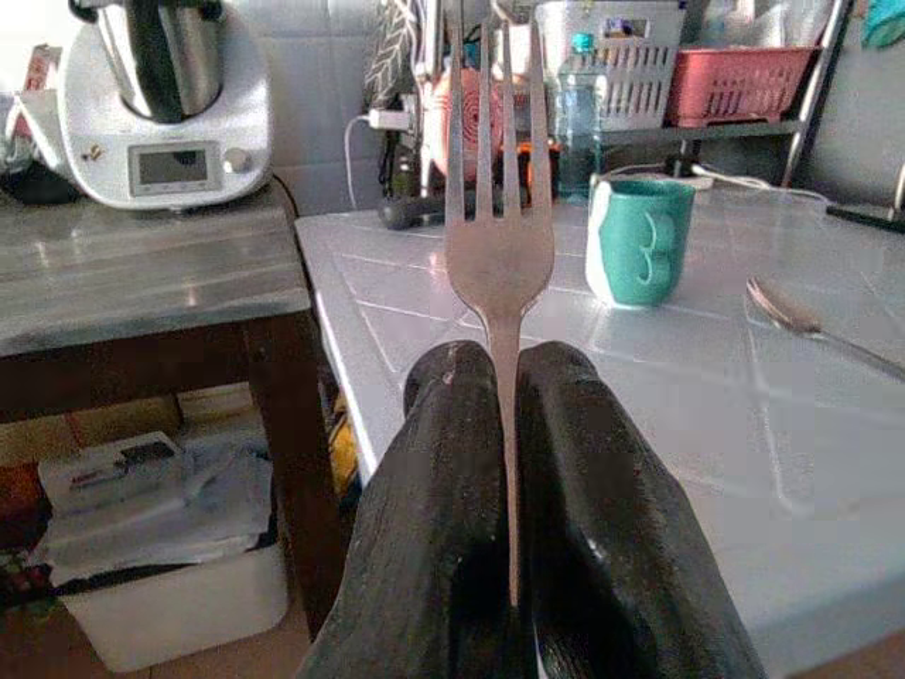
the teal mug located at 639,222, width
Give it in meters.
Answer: approximately 0.073 meters
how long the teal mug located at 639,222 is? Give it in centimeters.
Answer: approximately 10.7 centimeters
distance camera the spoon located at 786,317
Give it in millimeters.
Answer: approximately 419 millimeters
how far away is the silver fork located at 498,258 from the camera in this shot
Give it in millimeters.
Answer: approximately 118 millimeters
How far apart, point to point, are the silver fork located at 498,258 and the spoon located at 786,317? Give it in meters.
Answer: approximately 0.386 meters
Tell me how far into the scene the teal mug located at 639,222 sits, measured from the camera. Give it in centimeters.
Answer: approximately 42.2 centimeters
